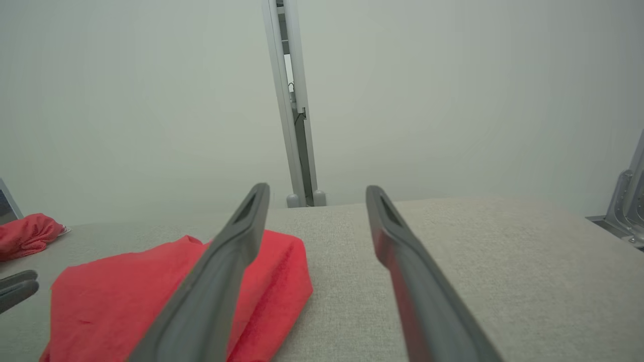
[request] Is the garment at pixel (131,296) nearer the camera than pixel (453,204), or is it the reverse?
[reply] The garment at pixel (131,296).
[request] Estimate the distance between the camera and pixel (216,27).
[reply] ~60.8 cm.
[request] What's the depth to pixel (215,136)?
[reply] ~70.3 cm.
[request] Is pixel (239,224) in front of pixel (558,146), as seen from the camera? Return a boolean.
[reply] True
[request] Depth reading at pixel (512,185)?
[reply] ~72.9 cm.
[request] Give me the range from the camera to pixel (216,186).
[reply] ~75.9 cm.
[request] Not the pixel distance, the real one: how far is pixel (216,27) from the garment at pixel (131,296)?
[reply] ~65.5 cm.
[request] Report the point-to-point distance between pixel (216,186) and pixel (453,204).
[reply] ~64.9 cm.
